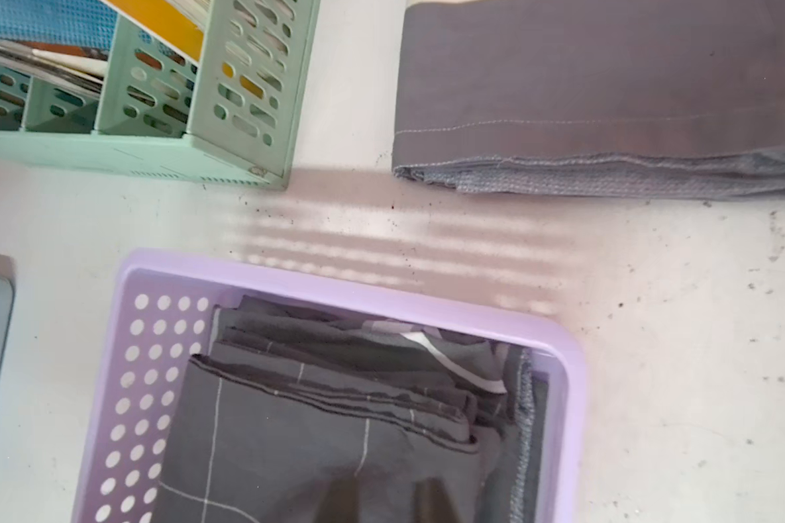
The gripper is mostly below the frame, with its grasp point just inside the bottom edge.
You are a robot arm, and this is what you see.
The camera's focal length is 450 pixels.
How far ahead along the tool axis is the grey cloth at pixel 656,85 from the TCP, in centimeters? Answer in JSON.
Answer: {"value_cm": 16.8}
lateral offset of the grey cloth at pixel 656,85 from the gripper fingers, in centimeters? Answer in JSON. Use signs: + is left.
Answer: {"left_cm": -12.4}
